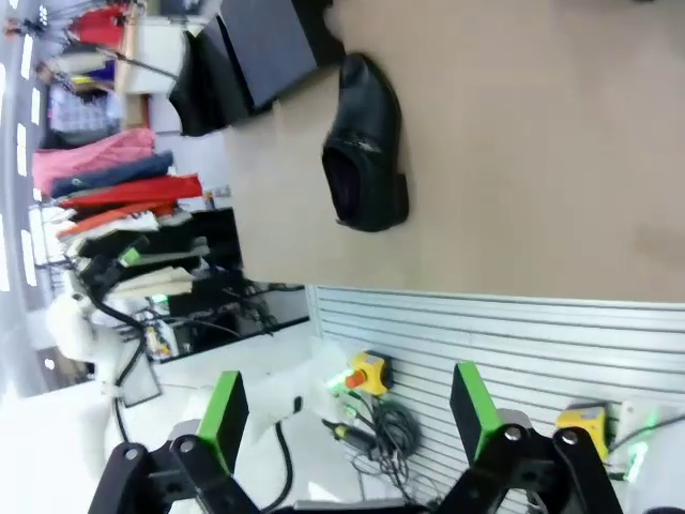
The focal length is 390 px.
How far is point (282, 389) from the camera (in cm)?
85.0
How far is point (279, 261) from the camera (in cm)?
86.9
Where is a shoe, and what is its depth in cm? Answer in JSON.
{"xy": [367, 186], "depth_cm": 47.9}
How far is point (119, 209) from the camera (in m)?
1.70
